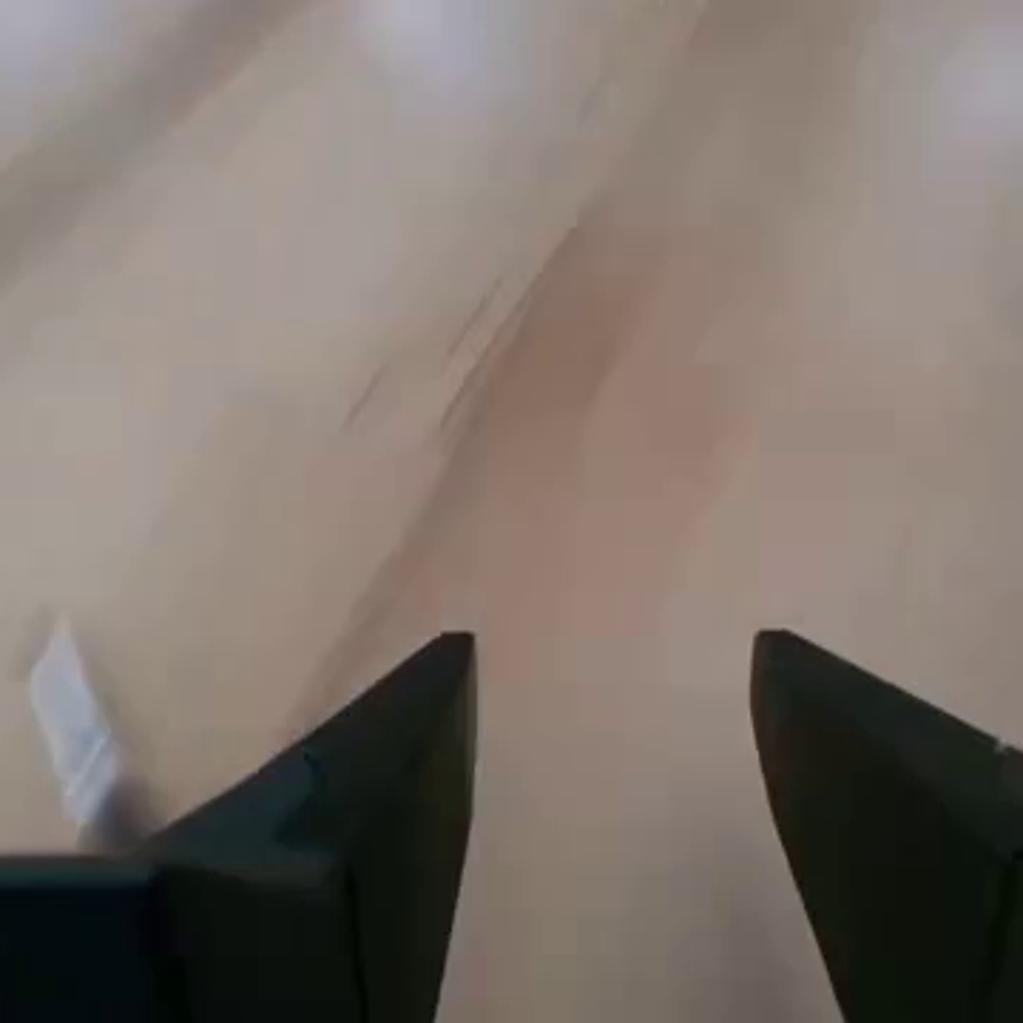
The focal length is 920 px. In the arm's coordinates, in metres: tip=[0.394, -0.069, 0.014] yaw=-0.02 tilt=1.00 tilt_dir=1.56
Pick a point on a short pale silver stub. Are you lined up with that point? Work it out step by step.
Short pale silver stub: at (80, 737)
Going straight down, the gripper lands at: (614, 759)
Error right in the image ≈ -0.078 m
Error up in the image ≈ 0.004 m
Image right, in the arm's axes = (cos(yaw), sin(yaw)) = (cos(-0.02), sin(-0.02)) = (1.000, -0.020)
Image up, in the arm's axes = (-sin(yaw), cos(yaw)) = (0.020, 1.000)
Move = error right × image right + error up × image up = -0.078 × (1.000, -0.020) + 0.004 × (0.020, 1.000) = (-0.078, 0.006) m
New position = tip + move = (0.394, -0.069) + (-0.078, 0.006) = (0.316, -0.063) m
Distance to move = √((-0.078)² + 0.006²) = 0.078 m
Lined up (within 0.02 m)? 0.078 ≥ 0.02, so no
